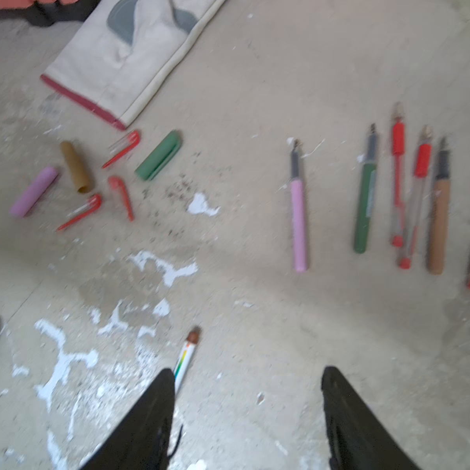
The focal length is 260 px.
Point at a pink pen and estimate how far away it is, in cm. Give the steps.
Pixel: (297, 185)
Opposite edges: (294, 141), (301, 271)
Apparent span = sqrt((301 - 294)^2 + (271 - 141)^2) = 130 px
Physical span ≈ 12.3 cm
Distance from the camera = focal length * physical span / apparent span = 260 * 12.3 / 130 = 24.6 cm
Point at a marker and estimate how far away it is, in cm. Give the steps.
Pixel: (370, 160)
Opposite edges: (359, 252), (375, 125)
Apparent span = sqrt((375 - 359)^2 + (252 - 125)^2) = 128 px
Physical span ≈ 12.2 cm
Distance from the camera = focal length * physical span / apparent span = 260 * 12.2 / 128 = 24.8 cm
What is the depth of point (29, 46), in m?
0.332
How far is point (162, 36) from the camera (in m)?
0.296
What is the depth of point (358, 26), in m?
0.300
